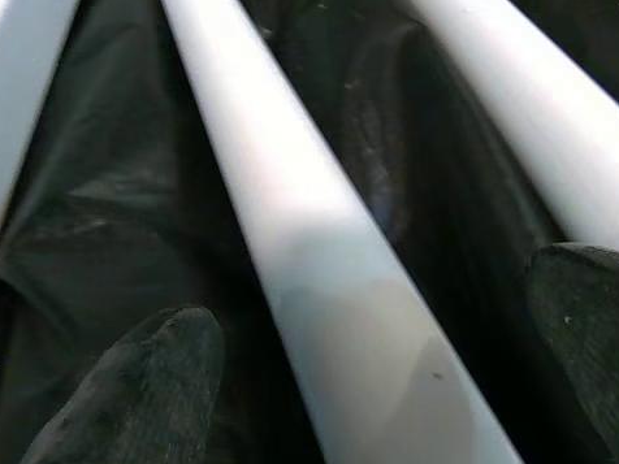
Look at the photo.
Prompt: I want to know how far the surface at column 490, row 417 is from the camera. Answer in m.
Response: The camera is 0.100 m from the surface at column 490, row 417.

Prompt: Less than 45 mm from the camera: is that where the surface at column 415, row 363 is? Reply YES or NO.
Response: NO

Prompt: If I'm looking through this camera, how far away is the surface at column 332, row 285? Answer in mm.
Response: The depth is 124 mm.

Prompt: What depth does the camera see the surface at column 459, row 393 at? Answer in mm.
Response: It's roughly 103 mm from the lens.

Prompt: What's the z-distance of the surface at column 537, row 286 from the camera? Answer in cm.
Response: 9.8 cm, roughly.

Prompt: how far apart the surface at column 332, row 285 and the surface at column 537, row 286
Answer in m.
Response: It comes to 0.046 m.

